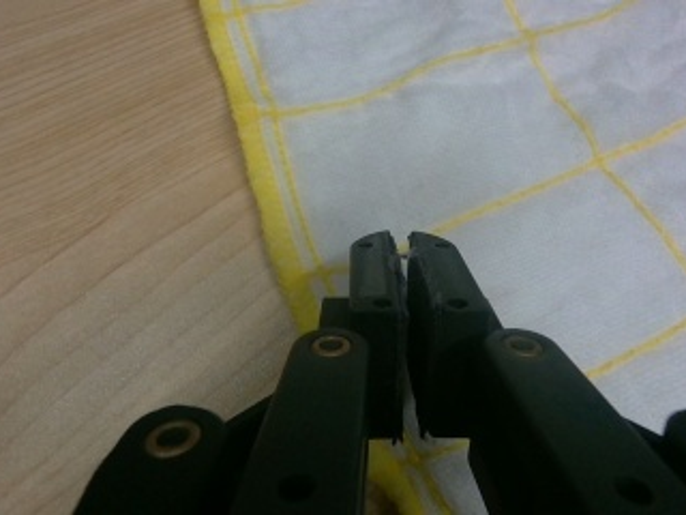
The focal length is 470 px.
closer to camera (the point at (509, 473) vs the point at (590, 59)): The point at (509, 473)
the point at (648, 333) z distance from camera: 4 in
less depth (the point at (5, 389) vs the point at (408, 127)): The point at (5, 389)
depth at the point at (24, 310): 4 in
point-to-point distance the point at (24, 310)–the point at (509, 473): 4 in
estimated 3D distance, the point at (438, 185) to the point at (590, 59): 3 in
